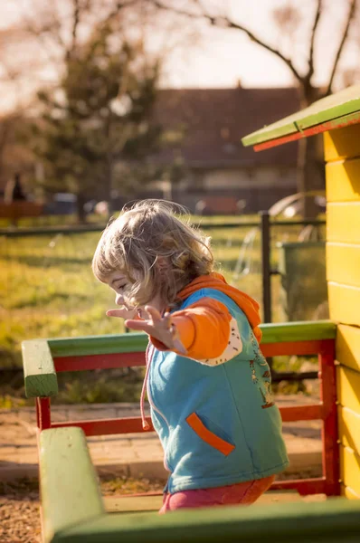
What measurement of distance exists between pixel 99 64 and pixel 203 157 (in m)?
17.3

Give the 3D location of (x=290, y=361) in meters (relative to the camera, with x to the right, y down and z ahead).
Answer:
(1.01, 0.82, 7.00)

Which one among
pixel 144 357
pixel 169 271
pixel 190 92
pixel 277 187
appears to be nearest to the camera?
pixel 169 271

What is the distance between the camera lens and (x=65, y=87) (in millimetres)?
30625

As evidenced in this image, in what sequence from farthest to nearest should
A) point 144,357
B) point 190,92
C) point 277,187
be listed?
point 277,187 → point 190,92 → point 144,357

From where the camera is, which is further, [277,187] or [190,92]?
[277,187]

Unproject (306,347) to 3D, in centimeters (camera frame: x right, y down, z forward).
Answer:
(57, 35, 349)

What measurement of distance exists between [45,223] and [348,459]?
2339cm

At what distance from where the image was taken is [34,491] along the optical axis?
4.33 metres

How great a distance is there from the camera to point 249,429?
6.48 ft

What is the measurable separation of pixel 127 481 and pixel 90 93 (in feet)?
92.0

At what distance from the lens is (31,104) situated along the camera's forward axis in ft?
109

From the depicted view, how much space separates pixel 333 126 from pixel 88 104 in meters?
29.2

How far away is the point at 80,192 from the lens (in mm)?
34062

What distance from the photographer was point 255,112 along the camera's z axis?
49.6m

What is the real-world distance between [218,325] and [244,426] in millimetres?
338

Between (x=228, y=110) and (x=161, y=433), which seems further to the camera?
(x=228, y=110)

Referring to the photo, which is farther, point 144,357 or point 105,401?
point 105,401

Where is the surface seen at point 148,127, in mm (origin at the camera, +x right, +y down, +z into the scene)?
(-1313, -6069, 32438)

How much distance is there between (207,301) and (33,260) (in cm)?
1084

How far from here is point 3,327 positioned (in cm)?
879

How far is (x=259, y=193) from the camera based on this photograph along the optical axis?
45.3 metres

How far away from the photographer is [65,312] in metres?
9.49
